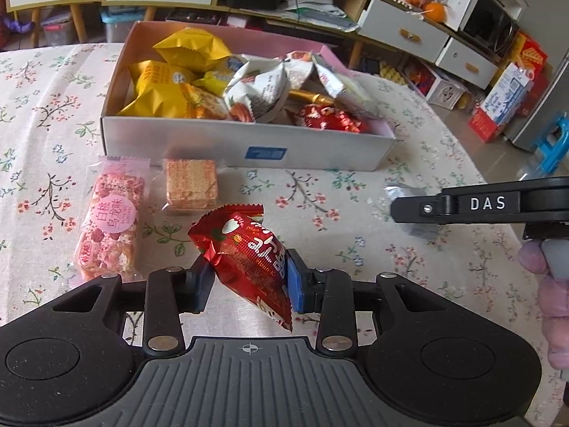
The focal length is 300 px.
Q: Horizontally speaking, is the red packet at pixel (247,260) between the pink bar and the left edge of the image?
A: no
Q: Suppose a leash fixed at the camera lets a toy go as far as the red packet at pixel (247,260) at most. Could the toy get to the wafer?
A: no
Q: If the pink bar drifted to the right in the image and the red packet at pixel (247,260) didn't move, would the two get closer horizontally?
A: yes
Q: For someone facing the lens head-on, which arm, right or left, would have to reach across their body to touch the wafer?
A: left
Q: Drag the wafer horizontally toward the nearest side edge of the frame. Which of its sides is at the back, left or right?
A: right
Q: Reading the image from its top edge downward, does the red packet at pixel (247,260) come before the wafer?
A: no
